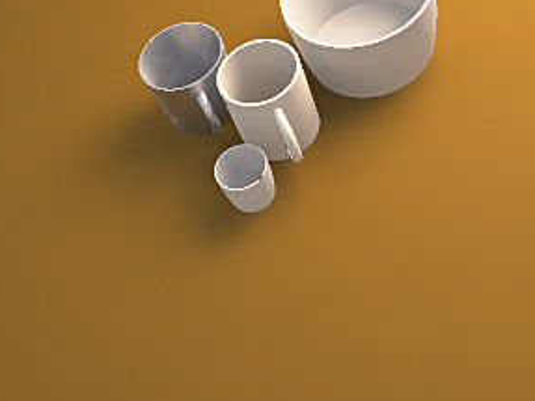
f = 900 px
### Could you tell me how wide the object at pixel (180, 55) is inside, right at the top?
3 inches

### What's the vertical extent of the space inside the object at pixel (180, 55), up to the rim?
3 inches

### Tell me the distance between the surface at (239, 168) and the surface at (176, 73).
6 inches

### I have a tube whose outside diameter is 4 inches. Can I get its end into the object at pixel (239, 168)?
No

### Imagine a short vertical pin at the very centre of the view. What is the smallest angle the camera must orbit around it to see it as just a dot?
35 degrees

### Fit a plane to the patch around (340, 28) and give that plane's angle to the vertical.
90 degrees

